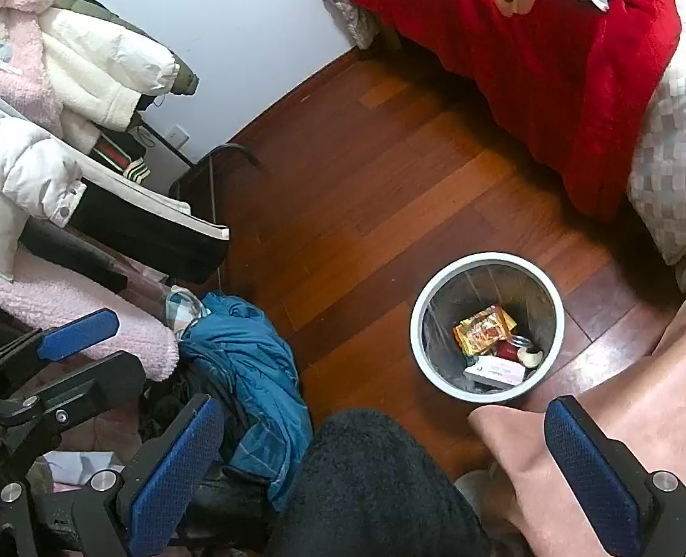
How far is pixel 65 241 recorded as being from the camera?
33.62 inches

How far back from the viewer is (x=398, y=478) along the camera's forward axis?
0.376 m

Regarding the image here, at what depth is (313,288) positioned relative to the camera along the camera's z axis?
1.105 metres

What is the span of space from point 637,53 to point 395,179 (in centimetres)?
80.4

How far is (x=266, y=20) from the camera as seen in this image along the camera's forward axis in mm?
1281

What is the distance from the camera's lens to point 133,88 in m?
0.793

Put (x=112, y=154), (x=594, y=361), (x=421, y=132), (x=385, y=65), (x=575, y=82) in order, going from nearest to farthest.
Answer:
(x=575, y=82) → (x=594, y=361) → (x=112, y=154) → (x=421, y=132) → (x=385, y=65)

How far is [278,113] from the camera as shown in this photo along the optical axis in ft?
5.245

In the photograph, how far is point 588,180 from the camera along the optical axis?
0.652 meters

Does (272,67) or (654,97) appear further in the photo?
(272,67)

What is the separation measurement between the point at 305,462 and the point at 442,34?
1028mm

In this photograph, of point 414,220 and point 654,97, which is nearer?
point 654,97

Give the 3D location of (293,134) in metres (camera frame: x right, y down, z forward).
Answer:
(-0.208, -0.583, 1.490)

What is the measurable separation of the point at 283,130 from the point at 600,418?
153.6 cm

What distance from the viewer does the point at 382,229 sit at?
3.530 ft

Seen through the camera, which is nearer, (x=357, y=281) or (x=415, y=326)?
(x=415, y=326)

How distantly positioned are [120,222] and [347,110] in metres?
0.987

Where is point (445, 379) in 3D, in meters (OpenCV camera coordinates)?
(0.160, 0.161, 0.581)

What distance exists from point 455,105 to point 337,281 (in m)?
0.700

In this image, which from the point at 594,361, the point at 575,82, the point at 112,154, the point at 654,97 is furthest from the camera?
the point at 112,154

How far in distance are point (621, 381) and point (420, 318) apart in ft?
1.115

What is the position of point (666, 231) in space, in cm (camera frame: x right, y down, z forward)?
(55.2, -8.7, 49.0)

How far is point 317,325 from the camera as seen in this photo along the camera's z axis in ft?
3.430
